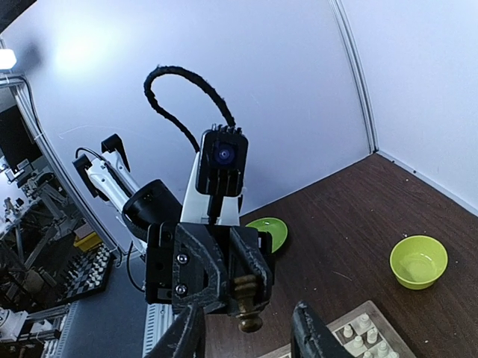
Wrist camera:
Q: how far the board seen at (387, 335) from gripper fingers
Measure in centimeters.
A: 37.2 centimetres
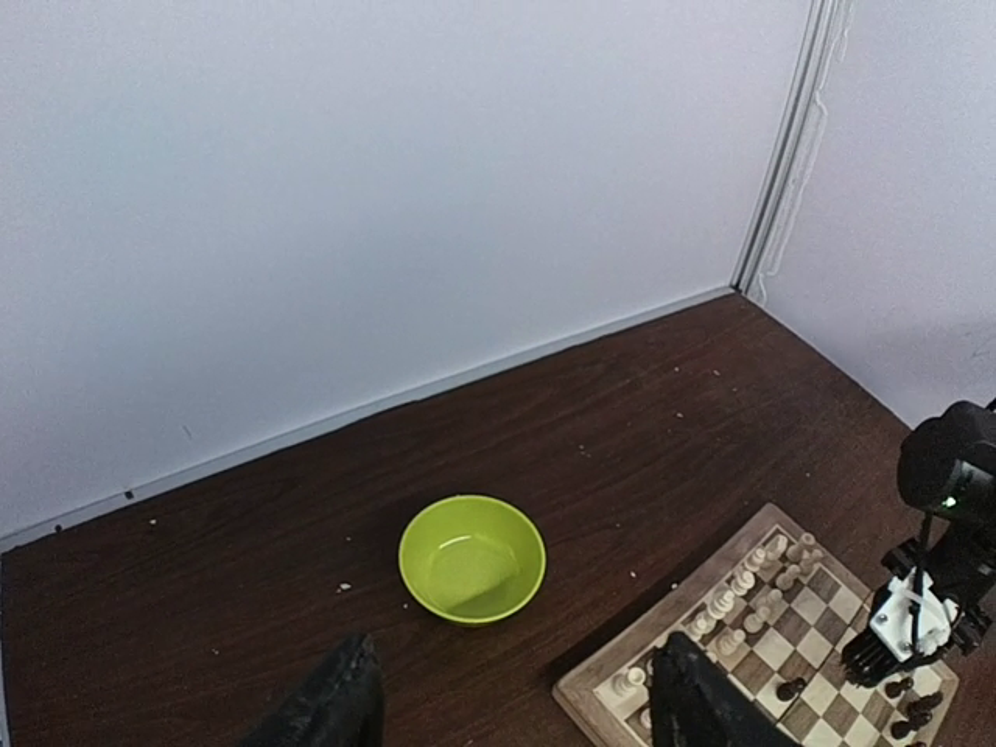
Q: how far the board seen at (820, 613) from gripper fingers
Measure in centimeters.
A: 42.9 centimetres
